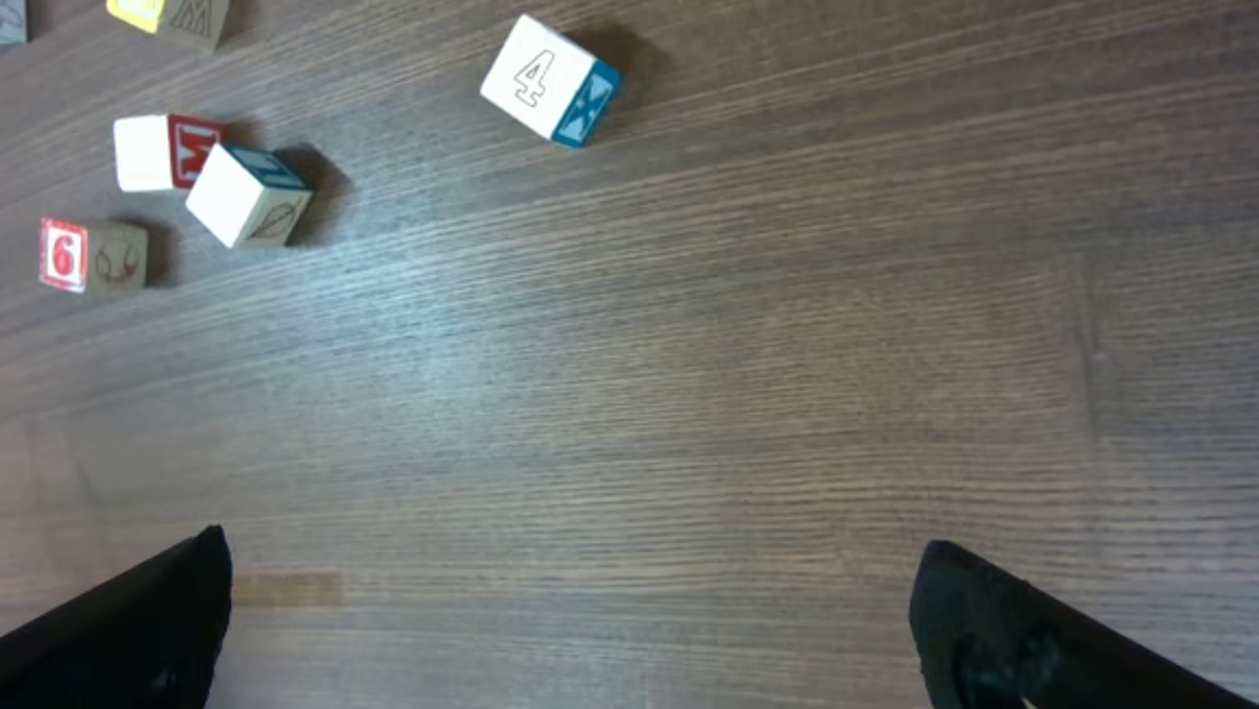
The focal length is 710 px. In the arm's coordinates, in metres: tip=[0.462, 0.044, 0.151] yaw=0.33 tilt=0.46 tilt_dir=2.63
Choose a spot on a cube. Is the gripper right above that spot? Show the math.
Cube: pixel (252, 195)
Going straight down, the gripper lands at: (719, 374)
Gap right in the picture ~ -0.176 m
Gap up in the picture ~ 0.064 m
Picture right, in the arm's axes = (cos(yaw), sin(yaw)) = (cos(0.33), sin(0.33)) = (0.946, 0.324)
Picture up, in the arm's axes = (-sin(yaw), cos(yaw)) = (-0.324, 0.946)
Move = gap right * picture right + gap up * picture up = -0.176 * (0.946, 0.324) + 0.064 * (-0.324, 0.946) = (-0.187, 0.004) m
Target = tip + move = (0.462, 0.044) + (-0.187, 0.004) = (0.275, 0.048) m
Length of the move = sqrt((-0.187)**2 + 0.004**2) = 0.187 m
Lined up (within 0.02 m)? 0.187 >= 0.02, so no
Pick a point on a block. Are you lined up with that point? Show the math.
Block: pixel (550, 83)
Going straight down, the gripper lands at: (719, 374)
Gap right in the picture ~ -0.051 m
Gap up in the picture ~ 0.097 m
Picture right, in the arm's axes = (cos(yaw), sin(yaw)) = (cos(0.33), sin(0.33)) = (0.946, 0.324)
Picture up, in the arm's axes = (-sin(yaw), cos(yaw)) = (-0.324, 0.946)
Move = gap right * picture right + gap up * picture up = -0.051 * (0.946, 0.324) + 0.097 * (-0.324, 0.946) = (-0.080, 0.075) m
Target = tip + move = (0.462, 0.044) + (-0.080, 0.075) = (0.382, 0.119) m
Length of the move = sqrt((-0.080)**2 + 0.075**2) = 0.110 m
Lined up (within 0.02 m)? 0.110 >= 0.02, so no
